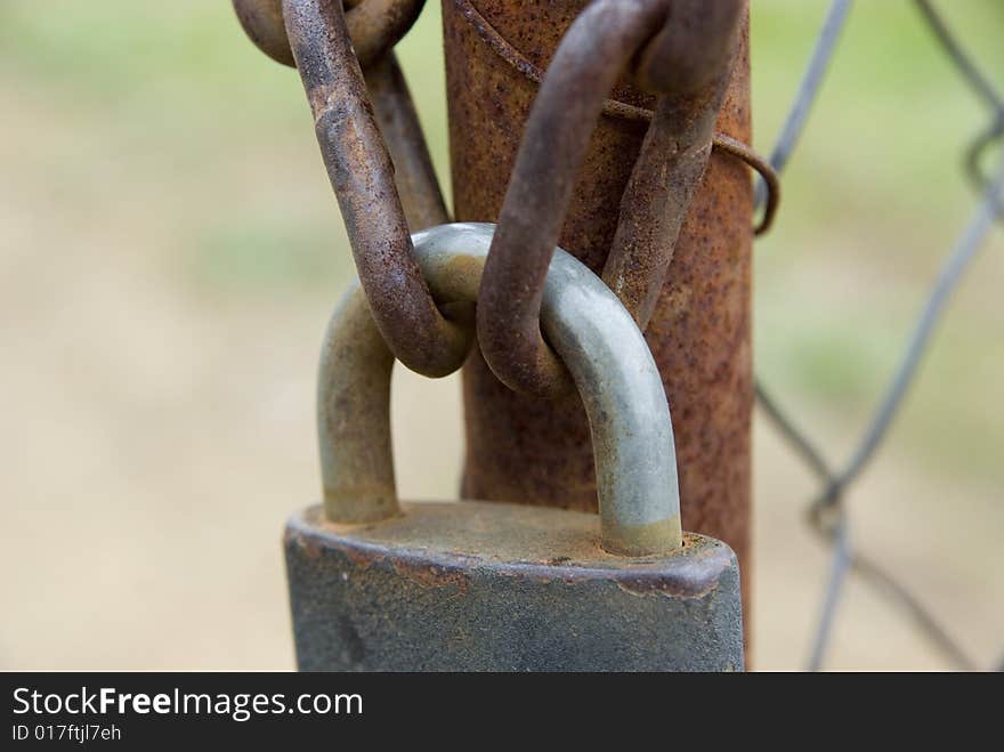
<question>Give me the depth of the padlock body. Roughly is fine.</question>
<answer>0.20 meters</answer>
<question>Is the padlock shackle less than 0.3 meters away from where the picture was taken?</question>
<answer>Yes</answer>
<question>the padlock further than 0.084 meters from cam</question>
<answer>Yes</answer>
<question>Depth estimate for the spot at pixel <559, 507>, please. Roughly is fine.</question>
<answer>0.22 meters</answer>
<question>what depth is the spot at pixel <540, 383> at
Roughly is fine.</question>
<answer>0.19 meters</answer>
<question>Guess how far the spot at pixel <357, 119> is from the lens. Roughly is fine.</question>
<answer>0.19 meters</answer>
